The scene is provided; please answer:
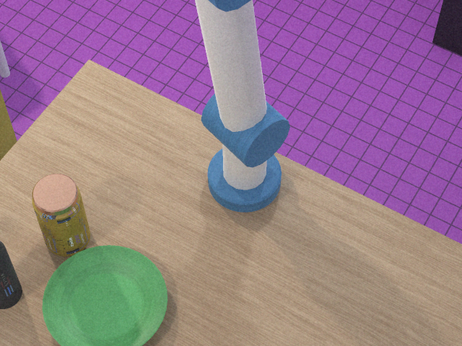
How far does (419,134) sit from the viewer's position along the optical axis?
2674 millimetres

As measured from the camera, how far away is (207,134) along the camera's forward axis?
1.841 m

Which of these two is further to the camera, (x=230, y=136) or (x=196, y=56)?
(x=196, y=56)

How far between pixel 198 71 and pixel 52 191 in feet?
4.109

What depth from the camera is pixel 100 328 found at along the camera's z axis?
162.8 centimetres

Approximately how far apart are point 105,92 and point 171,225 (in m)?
0.322

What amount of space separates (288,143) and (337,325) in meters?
1.078

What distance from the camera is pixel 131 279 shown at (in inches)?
65.94

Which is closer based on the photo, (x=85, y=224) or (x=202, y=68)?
(x=85, y=224)

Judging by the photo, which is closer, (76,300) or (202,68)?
(76,300)

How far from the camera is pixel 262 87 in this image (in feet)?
4.970

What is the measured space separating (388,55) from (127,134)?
120.1cm

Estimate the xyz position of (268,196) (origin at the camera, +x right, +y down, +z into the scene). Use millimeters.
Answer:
(65, 41, 1731)

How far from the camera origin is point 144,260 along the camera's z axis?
1675 mm

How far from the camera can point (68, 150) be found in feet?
5.980

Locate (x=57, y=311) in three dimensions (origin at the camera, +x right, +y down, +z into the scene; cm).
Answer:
(-28.6, 22.8, 163.5)

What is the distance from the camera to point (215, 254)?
5.594 ft

